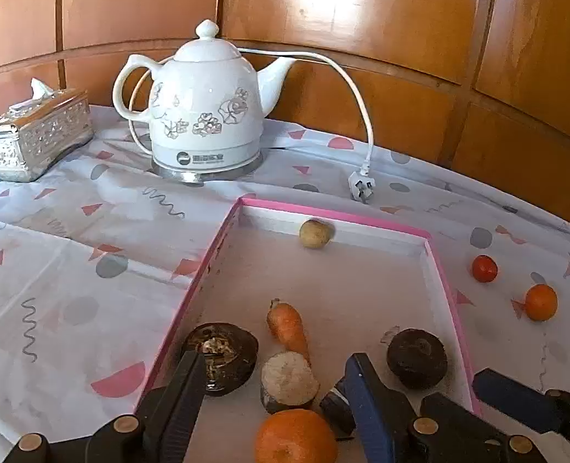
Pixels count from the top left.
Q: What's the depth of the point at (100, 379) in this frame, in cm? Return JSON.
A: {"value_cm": 17.6}
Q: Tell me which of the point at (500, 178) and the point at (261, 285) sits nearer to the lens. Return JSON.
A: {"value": "point at (261, 285)"}
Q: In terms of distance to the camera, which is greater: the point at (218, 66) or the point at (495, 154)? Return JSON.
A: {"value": "point at (495, 154)"}
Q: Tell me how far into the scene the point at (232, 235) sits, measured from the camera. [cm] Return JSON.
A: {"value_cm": 29.7}
